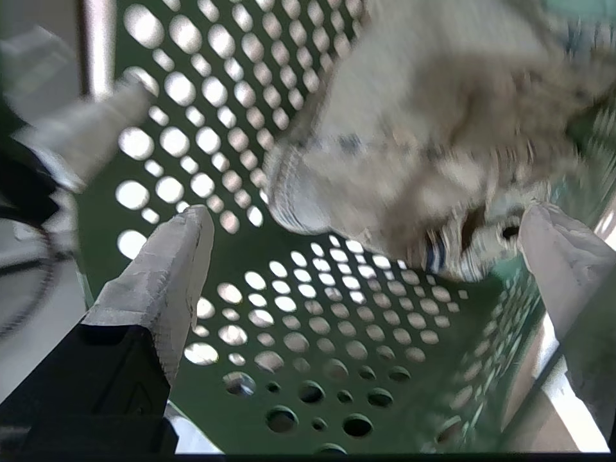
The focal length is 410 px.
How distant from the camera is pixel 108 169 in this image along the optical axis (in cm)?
29.8

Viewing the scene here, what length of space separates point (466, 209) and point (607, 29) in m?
0.190

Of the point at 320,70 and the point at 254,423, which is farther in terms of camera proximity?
the point at 320,70

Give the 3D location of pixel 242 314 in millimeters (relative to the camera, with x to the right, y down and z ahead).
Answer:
(-51, 65, 328)

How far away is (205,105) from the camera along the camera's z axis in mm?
335

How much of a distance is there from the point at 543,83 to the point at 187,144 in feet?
0.984

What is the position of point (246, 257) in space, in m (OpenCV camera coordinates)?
(-0.056, 0.024, 0.385)

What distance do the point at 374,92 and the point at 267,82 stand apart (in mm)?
98

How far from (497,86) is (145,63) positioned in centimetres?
28.4

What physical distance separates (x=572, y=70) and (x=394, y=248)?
0.206 metres

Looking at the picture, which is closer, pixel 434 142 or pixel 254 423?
pixel 254 423

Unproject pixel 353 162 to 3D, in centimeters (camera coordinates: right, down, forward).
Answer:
(3.8, -5.8, 34.4)

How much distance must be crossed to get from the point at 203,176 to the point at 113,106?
3.72 inches

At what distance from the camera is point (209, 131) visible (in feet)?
1.141

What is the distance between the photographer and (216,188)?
0.372m

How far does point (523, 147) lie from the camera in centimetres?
33.9

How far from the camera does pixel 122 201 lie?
0.315 metres

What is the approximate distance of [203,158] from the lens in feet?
1.159

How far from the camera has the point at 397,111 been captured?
1.098ft

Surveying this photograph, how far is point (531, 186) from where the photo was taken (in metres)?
0.324
